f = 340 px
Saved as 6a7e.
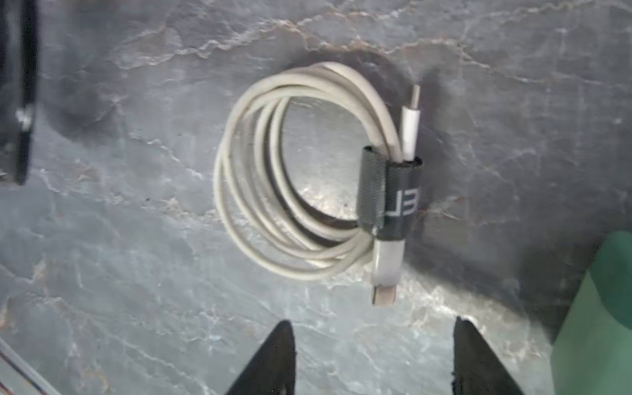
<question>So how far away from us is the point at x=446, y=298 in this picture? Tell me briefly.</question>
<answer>0.120 m.</answer>
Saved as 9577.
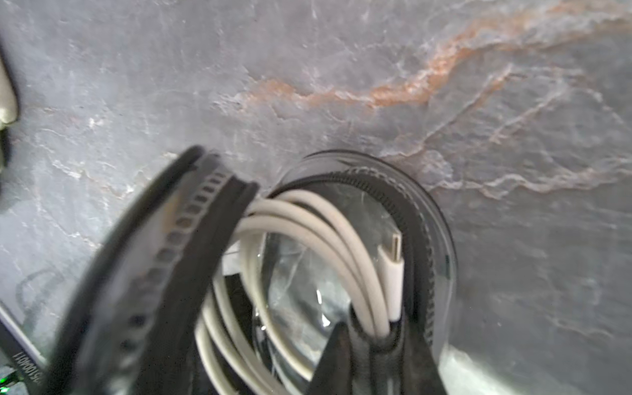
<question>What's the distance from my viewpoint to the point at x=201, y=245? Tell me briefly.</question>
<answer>Close to 0.067 m.</answer>
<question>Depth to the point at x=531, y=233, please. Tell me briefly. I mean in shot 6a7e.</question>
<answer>About 0.100 m from the camera.</answer>
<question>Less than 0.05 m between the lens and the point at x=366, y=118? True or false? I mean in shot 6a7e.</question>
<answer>False</answer>
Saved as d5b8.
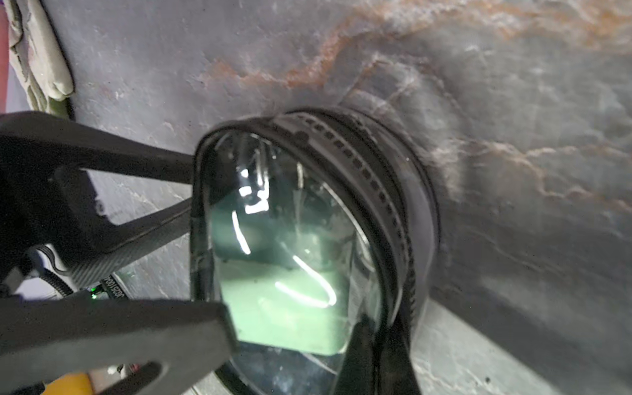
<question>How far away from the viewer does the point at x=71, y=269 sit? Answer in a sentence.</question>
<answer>The camera is 0.135 m from the point at x=71, y=269.</answer>
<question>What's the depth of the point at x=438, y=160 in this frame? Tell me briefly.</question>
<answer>About 0.090 m.</answer>
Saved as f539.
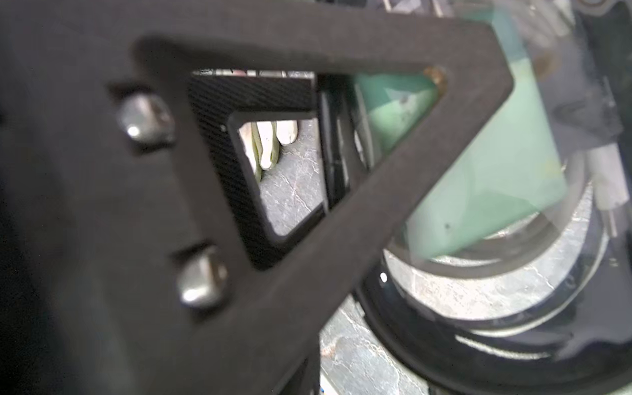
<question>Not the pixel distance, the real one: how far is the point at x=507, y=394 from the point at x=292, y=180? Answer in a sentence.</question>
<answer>It's about 0.346 m.</answer>
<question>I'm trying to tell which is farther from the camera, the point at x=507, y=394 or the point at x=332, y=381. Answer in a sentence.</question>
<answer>The point at x=332, y=381 is deeper.</answer>
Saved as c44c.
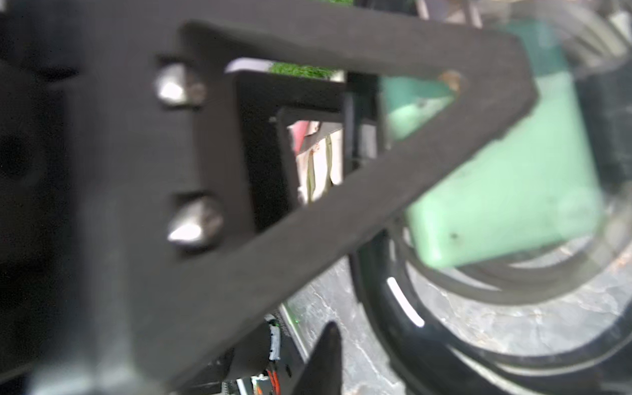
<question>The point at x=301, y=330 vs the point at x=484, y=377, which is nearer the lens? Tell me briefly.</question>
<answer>Going with the point at x=484, y=377.</answer>
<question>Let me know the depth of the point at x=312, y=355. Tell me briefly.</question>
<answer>0.084 m or so.</answer>
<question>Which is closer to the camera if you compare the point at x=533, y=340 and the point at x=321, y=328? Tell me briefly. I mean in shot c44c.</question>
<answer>The point at x=533, y=340, it seems.</answer>
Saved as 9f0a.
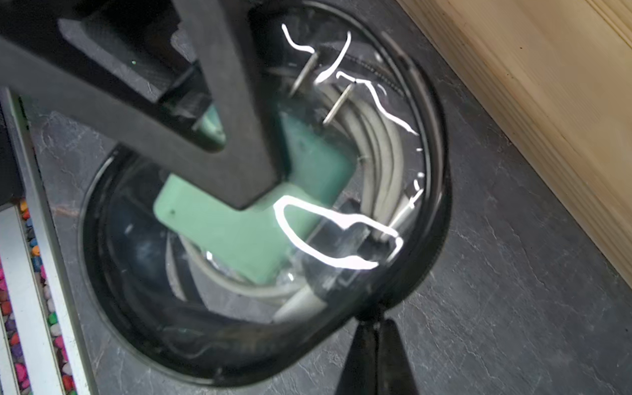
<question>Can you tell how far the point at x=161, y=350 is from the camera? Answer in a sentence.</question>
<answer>I'd estimate 0.106 m.</answer>
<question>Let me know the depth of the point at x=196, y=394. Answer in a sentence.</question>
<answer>The depth is 0.336 m.</answer>
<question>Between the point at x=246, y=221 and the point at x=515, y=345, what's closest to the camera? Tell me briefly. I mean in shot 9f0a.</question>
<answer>Looks like the point at x=246, y=221.</answer>
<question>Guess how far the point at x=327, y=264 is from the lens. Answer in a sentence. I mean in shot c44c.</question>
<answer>The point at x=327, y=264 sits about 0.056 m away.</answer>
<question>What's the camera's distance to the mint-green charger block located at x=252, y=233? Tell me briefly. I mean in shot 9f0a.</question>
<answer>Roughly 0.095 m from the viewpoint.</answer>
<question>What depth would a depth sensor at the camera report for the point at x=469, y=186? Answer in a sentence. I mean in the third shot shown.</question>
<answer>Its depth is about 0.086 m.</answer>
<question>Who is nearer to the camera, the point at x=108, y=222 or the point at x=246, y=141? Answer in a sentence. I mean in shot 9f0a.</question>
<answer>The nearer one is the point at x=246, y=141.</answer>
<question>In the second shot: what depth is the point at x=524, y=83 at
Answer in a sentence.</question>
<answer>It's roughly 0.078 m from the lens.</answer>
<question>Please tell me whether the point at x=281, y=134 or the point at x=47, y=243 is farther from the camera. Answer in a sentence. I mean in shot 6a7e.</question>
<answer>The point at x=47, y=243 lies farther out.</answer>
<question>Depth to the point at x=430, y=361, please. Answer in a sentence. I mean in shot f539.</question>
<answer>It's 0.073 m away.</answer>
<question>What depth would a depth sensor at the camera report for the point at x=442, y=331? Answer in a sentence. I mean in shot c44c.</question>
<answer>Its depth is about 0.079 m.</answer>
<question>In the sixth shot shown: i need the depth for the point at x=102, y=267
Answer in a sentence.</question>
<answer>I'd estimate 0.109 m.</answer>
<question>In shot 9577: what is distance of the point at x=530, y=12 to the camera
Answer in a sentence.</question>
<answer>It's roughly 0.073 m from the lens.</answer>
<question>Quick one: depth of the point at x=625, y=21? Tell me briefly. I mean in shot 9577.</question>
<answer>Approximately 0.063 m.</answer>
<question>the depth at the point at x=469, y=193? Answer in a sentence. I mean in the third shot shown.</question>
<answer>The camera is 0.087 m from the point at x=469, y=193.</answer>
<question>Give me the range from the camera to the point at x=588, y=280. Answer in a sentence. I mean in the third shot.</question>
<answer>It's about 0.073 m away.</answer>
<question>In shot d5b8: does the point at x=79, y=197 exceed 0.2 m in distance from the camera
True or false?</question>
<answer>False</answer>
